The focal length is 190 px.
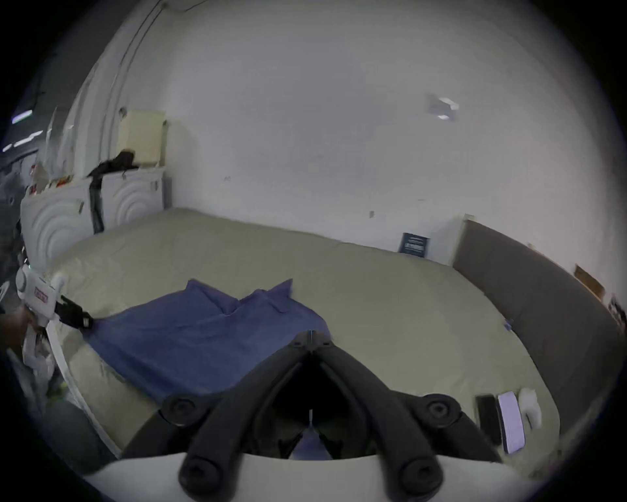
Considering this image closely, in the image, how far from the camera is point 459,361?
312mm

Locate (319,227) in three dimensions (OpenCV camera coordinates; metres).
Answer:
(0.037, -0.142, 1.117)

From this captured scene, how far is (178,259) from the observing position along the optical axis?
0.541m

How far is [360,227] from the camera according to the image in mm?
1074

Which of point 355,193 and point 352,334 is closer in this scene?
point 352,334

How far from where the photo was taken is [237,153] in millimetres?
1038

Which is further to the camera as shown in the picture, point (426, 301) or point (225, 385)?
point (426, 301)

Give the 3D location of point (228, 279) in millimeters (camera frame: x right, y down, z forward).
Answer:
(-254, 83, 512)

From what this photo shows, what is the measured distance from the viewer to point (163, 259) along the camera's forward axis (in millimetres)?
519

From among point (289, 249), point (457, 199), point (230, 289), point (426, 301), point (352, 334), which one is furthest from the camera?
point (457, 199)

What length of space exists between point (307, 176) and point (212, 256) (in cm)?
69.6

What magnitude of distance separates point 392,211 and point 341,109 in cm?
67.0

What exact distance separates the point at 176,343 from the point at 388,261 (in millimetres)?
871

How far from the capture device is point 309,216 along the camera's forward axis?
1.103m

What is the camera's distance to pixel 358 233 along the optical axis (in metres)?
1.087

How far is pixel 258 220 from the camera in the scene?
3.836 feet

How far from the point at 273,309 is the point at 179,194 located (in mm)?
1441

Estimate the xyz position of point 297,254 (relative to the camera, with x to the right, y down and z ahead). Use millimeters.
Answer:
(-68, 14, 765)

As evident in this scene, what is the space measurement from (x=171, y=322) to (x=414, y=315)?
631mm

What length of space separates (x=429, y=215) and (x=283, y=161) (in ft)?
3.069

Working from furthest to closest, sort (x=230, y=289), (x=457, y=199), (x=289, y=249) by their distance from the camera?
(x=457, y=199) → (x=289, y=249) → (x=230, y=289)

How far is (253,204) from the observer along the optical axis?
1138 millimetres

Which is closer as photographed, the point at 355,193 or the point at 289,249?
the point at 289,249
